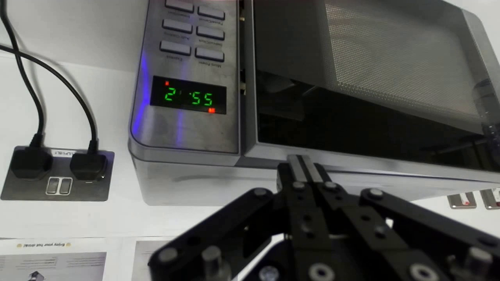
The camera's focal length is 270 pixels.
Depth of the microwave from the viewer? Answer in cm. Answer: 23.3
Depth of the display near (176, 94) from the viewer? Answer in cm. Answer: 19.6
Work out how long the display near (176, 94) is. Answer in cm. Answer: 5.5
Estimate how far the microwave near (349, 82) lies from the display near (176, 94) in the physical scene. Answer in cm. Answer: 14.7
